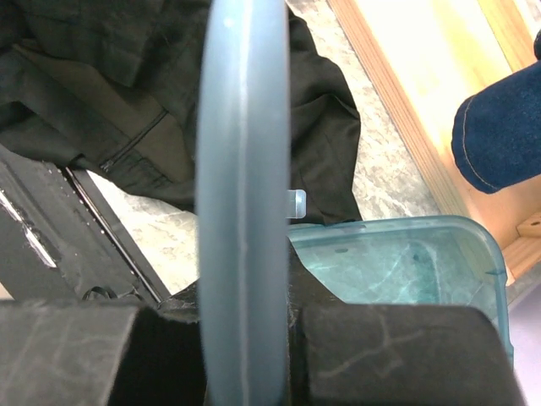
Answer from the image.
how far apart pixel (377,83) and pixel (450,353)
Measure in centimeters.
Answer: 47 centimeters
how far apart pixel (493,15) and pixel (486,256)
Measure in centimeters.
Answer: 36 centimeters
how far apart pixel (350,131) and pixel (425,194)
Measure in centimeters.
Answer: 15 centimeters
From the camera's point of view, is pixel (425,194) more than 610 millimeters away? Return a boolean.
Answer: False
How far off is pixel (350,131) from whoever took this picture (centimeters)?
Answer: 42 centimeters
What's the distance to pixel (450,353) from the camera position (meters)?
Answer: 0.03 meters
